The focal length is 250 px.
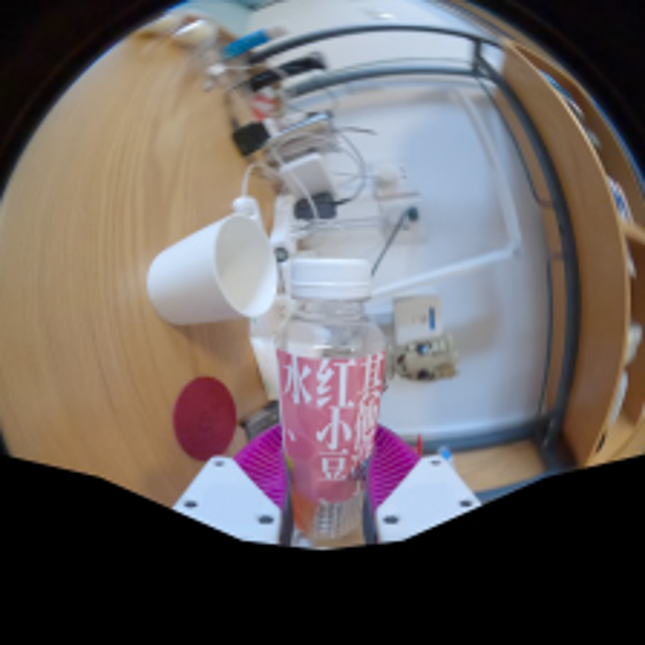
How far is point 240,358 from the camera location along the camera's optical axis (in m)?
0.28

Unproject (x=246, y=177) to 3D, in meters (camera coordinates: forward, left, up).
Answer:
(0.304, 0.110, 0.205)

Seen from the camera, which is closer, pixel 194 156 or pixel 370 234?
pixel 194 156

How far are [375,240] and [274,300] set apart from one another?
26.2 cm

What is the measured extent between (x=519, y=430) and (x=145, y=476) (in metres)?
0.63

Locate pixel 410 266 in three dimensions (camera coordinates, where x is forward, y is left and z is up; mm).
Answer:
(440, -161, 102)

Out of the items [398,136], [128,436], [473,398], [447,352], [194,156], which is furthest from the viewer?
[473,398]

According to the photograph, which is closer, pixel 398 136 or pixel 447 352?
pixel 447 352

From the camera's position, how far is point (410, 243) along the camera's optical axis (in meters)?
0.43

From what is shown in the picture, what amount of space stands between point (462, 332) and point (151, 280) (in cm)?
49.0

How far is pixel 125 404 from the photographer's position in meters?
0.14

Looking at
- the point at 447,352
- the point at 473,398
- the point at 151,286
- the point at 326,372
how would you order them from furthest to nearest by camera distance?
the point at 473,398 → the point at 447,352 → the point at 151,286 → the point at 326,372

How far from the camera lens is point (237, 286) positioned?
0.22 m

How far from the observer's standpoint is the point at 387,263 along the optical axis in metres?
0.45

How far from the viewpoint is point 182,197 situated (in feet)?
0.67

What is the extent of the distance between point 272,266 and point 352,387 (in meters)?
0.14

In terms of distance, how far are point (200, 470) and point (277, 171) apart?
0.43m

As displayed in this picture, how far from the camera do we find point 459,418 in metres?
0.47

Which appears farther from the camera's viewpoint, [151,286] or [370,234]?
[370,234]

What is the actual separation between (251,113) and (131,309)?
37.5cm

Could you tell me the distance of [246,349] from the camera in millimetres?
291

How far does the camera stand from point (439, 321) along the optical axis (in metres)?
0.40

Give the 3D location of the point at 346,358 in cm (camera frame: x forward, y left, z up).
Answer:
(9.1, -0.9, -1.3)
